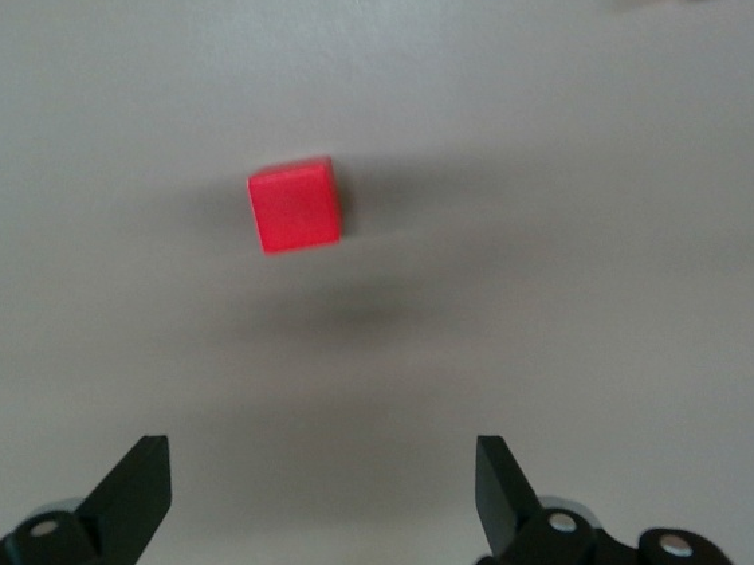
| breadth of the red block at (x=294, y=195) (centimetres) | 5.0 |
